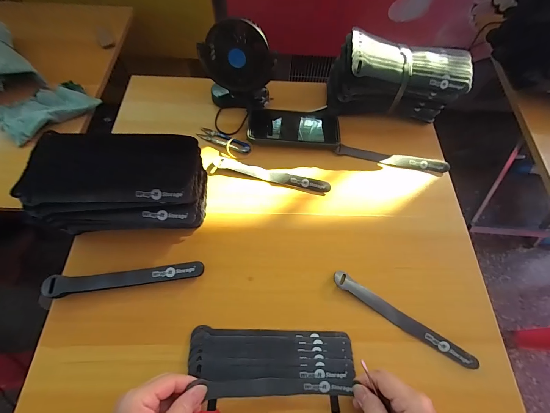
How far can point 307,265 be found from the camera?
37.8 centimetres

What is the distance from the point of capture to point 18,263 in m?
0.819

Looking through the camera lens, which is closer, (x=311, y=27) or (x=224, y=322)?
(x=224, y=322)

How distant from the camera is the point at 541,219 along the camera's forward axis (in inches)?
38.45

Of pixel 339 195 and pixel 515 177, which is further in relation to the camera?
pixel 515 177

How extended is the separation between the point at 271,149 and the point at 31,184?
331 mm

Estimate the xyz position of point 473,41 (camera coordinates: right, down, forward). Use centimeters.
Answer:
(59.0, -49.0, 78.9)

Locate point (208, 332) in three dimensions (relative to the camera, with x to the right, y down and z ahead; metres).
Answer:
(-0.084, 0.160, 0.338)

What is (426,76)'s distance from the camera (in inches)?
17.16

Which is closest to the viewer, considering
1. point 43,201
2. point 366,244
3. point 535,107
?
point 43,201

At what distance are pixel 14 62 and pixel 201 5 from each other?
0.721 m

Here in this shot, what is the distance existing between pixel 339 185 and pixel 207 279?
25.4 centimetres

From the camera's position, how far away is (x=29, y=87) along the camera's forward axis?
0.579 meters

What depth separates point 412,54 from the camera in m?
0.440

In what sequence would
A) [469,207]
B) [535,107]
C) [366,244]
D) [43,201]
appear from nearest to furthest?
[43,201] < [366,244] < [535,107] < [469,207]

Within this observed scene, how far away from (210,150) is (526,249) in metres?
1.225

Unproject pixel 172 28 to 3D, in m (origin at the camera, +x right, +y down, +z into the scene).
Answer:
(-0.391, -0.678, 1.014)

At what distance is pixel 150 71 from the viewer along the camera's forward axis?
3.417ft

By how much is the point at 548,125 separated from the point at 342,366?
857 mm

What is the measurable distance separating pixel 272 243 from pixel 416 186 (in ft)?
0.853

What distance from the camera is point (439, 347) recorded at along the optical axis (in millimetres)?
339

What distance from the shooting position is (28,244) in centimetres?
86.3

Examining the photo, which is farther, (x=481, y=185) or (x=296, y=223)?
(x=481, y=185)
